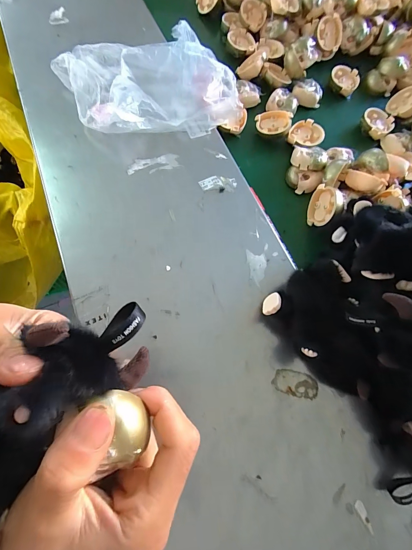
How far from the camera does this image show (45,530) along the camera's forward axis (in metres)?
0.135

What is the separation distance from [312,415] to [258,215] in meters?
0.216

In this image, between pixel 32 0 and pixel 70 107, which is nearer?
pixel 70 107

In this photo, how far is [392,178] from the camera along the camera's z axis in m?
0.399

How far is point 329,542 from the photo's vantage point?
0.259 m

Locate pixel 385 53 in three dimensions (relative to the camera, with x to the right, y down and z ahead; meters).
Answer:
(0.307, -0.382, 0.500)

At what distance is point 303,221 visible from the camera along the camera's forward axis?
1.300ft

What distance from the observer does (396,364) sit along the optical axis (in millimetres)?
259

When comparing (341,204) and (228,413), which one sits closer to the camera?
(228,413)

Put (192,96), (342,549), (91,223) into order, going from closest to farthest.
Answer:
(342,549) → (91,223) → (192,96)

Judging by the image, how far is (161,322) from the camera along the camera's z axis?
30.1 centimetres

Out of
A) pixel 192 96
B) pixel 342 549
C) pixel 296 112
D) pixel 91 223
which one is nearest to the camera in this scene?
pixel 342 549

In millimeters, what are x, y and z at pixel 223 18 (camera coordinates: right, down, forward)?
(31, -452, 489)

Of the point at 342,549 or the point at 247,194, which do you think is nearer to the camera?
the point at 342,549

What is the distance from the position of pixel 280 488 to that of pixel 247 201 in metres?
0.287

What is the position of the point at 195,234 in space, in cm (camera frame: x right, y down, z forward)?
(-1.3, -4.9, 33.8)

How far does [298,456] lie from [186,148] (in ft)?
1.181

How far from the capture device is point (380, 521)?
0.269 metres

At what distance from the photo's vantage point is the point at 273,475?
268 millimetres

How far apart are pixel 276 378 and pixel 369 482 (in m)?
0.110

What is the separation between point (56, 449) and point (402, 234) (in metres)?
0.288

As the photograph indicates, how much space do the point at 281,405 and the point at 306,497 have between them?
0.229 feet

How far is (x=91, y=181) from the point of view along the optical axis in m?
0.355
